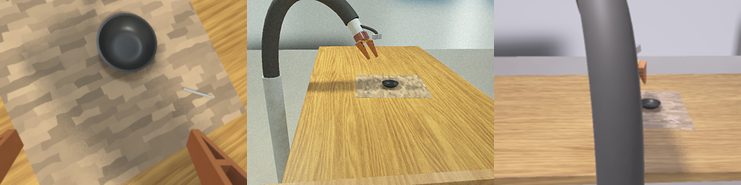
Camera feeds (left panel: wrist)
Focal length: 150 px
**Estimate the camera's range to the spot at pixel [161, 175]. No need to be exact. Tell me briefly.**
Depth: 21 cm.

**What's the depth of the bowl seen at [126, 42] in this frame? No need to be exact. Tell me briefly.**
Roughly 22 cm from the viewpoint.

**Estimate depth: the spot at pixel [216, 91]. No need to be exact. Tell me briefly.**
The depth is 23 cm.

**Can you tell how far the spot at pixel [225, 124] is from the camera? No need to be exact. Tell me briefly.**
Roughly 23 cm.

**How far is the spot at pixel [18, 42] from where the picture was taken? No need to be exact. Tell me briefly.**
Close to 20 cm.

